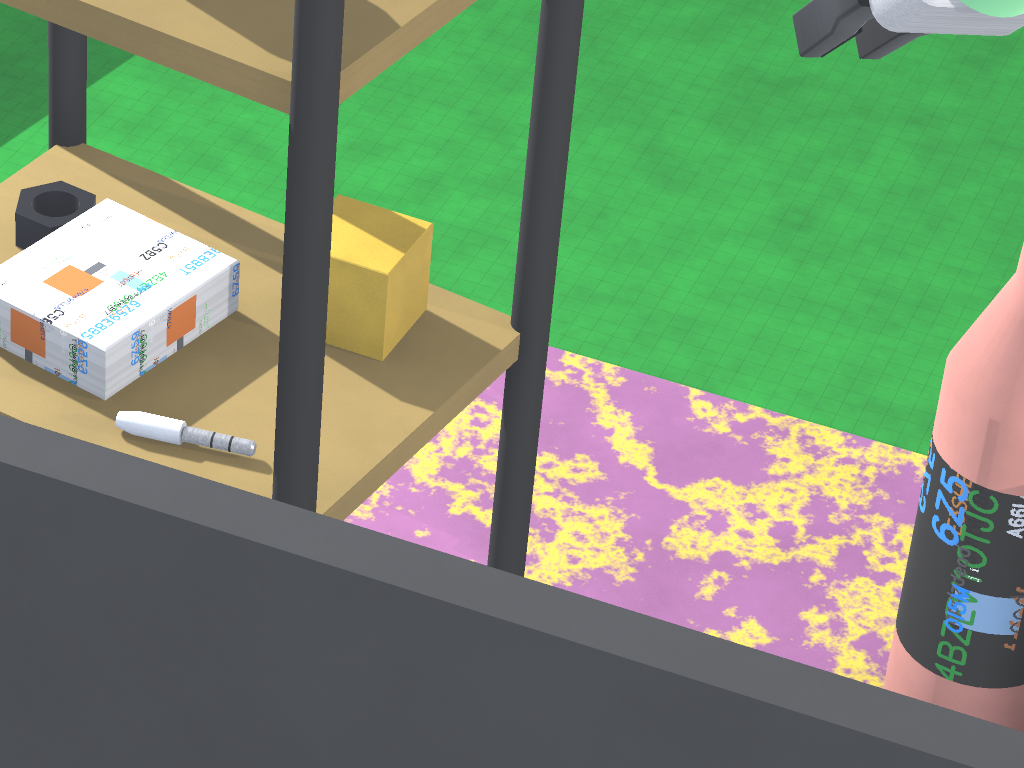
the box seen at (112, 297) z distance from camera (metres)	1.3
the plug seen at (180, 432) depth (metres)	1.3
closer one (the cube seen at (375, 276), the point at (935, 74))	cube seen at (375, 276)
the point at (286, 597) z distance from camera (metres)	0.9
